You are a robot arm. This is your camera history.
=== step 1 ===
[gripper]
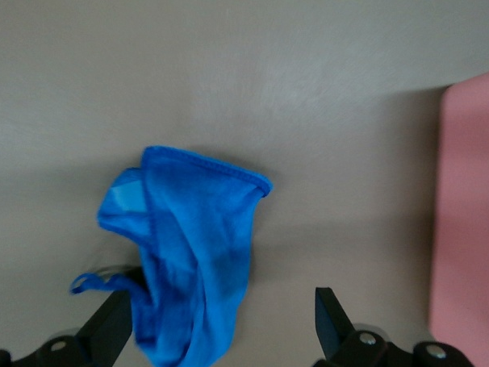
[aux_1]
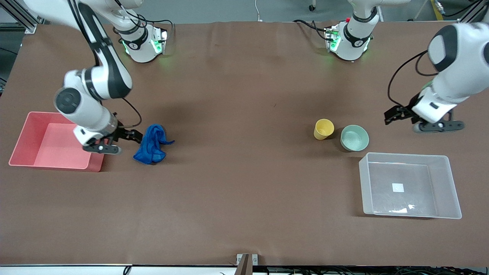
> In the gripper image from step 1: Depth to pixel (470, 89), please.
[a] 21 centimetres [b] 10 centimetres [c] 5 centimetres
a
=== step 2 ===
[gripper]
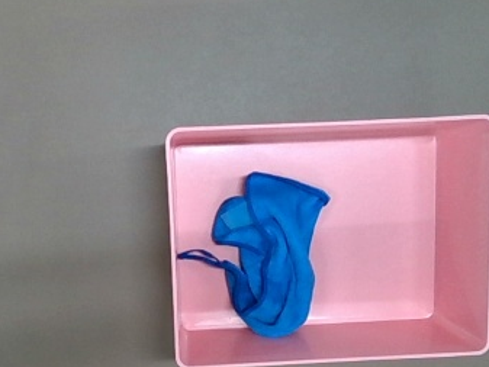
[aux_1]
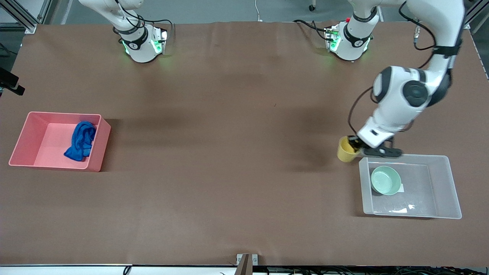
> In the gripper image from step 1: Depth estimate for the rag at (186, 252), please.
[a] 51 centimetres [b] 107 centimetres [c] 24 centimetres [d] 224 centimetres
c
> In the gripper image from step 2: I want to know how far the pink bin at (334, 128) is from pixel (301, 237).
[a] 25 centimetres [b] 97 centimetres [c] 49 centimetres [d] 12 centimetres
d
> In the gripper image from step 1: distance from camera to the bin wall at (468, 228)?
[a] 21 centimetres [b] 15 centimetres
a
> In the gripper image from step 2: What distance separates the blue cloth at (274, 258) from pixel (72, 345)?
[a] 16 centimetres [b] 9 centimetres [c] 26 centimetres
c
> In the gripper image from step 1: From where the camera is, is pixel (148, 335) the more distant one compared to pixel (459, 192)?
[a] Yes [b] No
a
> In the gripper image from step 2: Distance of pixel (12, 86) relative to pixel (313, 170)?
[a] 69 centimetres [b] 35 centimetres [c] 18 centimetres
b
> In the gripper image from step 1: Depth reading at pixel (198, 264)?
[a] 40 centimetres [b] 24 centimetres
b
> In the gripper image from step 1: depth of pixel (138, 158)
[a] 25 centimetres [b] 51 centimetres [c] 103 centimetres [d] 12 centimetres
a
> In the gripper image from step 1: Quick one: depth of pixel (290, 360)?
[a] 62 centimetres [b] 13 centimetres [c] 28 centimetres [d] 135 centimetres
c
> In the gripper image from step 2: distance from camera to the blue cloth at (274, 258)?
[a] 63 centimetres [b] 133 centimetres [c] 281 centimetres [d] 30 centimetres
a
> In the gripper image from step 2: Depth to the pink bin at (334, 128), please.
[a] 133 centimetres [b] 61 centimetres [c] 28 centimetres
b
